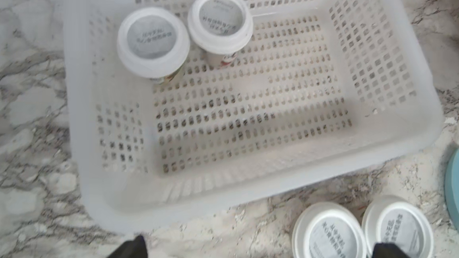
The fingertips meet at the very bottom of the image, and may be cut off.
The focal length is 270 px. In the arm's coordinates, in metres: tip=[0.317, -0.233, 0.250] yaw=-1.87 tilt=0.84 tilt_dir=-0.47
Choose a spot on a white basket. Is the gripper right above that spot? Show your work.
White basket: at (384, 54)
Spot straight below the gripper: (220, 222)
Error right in the image ≈ 0.175 m
Error up in the image ≈ 0.170 m
Image right, in the arm's axes = (cos(yaw), sin(yaw)) = (cos(-1.87), sin(-1.87)) = (-0.295, -0.956)
Image up, in the arm's axes = (-sin(yaw), cos(yaw)) = (0.956, -0.295)
Move = error right × image right + error up × image up = 0.175 × (-0.295, -0.956) + 0.170 × (0.956, -0.295) = (0.111, -0.217) m
Goal = tip + move = (0.317, -0.233) + (0.111, -0.217) = (0.428, -0.450) m
Length of the move = √(0.111² + (-0.217)²) = 0.244 m
Lined up (within 0.02 m)? 0.244 ≥ 0.02, so no
